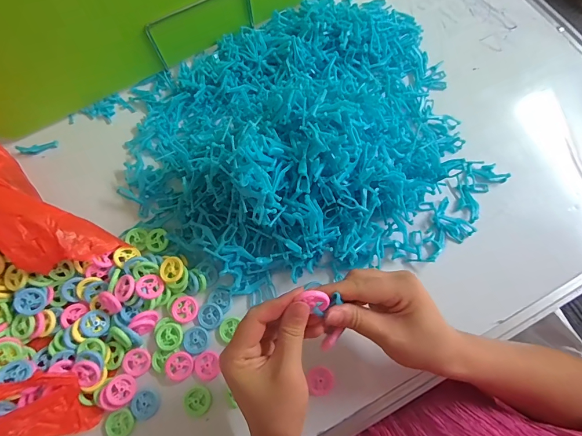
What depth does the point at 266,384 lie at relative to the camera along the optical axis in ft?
0.830

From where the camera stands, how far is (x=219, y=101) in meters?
0.469

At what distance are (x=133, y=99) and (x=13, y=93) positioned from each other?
0.505 feet

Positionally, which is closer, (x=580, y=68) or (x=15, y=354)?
(x=15, y=354)

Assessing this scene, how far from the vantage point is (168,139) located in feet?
1.523

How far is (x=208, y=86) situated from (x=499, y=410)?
52.0 centimetres

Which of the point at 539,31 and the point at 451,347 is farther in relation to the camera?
the point at 539,31

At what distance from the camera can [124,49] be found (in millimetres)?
561

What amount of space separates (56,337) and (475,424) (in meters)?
0.438

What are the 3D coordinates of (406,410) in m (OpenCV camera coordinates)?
(0.123, 0.206, 0.356)

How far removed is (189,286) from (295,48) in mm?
347

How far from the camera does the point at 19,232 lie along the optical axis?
1.117 feet

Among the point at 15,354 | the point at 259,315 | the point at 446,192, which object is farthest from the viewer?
the point at 446,192

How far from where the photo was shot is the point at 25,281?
0.371m

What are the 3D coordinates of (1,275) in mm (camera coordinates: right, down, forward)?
(-323, 65, 374)

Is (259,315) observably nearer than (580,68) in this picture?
Yes

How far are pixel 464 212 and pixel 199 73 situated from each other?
40.8 centimetres

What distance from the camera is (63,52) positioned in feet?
1.661

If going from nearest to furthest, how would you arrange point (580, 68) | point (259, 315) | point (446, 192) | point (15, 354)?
point (259, 315)
point (15, 354)
point (446, 192)
point (580, 68)

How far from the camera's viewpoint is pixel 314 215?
366mm

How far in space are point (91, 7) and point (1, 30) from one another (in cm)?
12.9

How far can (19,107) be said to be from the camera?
1.531ft

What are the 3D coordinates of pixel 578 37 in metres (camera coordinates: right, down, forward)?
(0.436, -0.274, 0.506)
